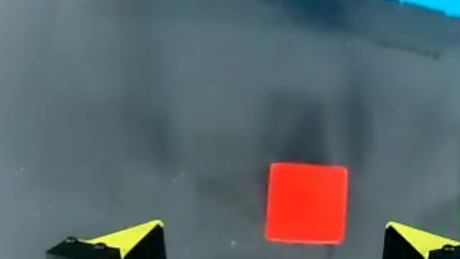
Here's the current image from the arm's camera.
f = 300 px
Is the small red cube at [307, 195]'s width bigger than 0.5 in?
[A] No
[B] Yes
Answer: B
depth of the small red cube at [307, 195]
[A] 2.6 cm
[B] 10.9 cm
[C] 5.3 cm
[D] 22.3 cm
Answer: B
